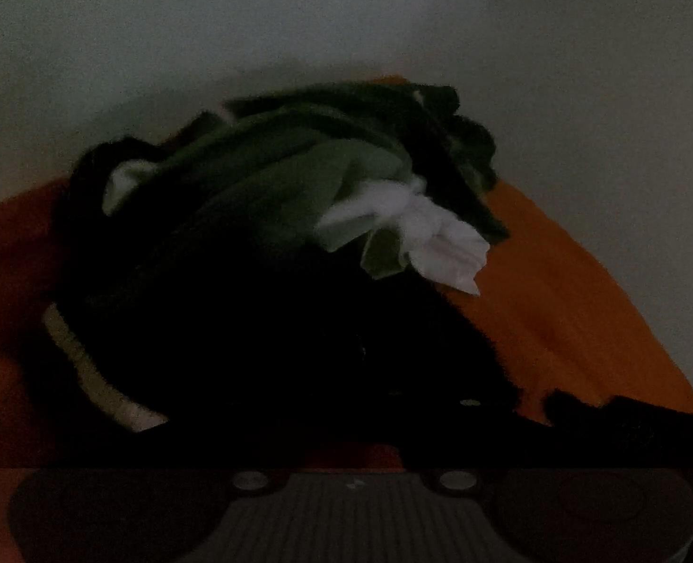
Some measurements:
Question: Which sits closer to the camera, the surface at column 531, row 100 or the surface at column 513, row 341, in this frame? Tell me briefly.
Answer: The surface at column 513, row 341 is closer.

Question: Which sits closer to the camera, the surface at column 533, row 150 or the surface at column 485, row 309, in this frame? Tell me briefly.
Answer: The surface at column 485, row 309 is closer.

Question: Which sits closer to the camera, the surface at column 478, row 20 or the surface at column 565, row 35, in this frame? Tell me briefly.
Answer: The surface at column 565, row 35 is closer.

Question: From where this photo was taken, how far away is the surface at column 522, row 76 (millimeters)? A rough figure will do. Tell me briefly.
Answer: It's roughly 684 millimeters from the lens.

